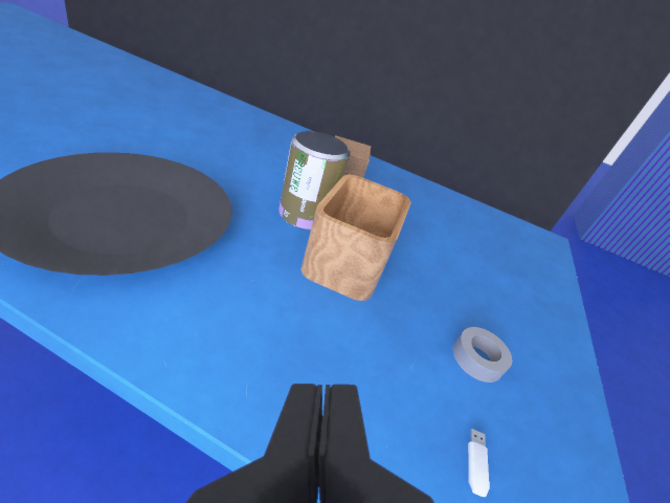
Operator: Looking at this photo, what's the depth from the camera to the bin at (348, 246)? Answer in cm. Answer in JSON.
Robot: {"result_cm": 36.7}
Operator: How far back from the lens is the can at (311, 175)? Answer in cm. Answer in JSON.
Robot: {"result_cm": 42.9}
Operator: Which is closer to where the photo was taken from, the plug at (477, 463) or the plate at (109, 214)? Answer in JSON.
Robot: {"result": "plug"}
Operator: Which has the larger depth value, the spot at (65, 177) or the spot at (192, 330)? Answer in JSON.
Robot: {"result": "spot at (65, 177)"}
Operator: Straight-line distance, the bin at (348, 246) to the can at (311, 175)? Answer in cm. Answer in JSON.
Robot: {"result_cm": 11.4}
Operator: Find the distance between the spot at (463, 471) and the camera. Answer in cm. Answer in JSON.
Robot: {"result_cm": 28.2}
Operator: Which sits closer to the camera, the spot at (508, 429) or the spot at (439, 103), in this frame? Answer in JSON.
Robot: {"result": "spot at (508, 429)"}
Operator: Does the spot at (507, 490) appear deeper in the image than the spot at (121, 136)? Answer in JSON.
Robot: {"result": false}
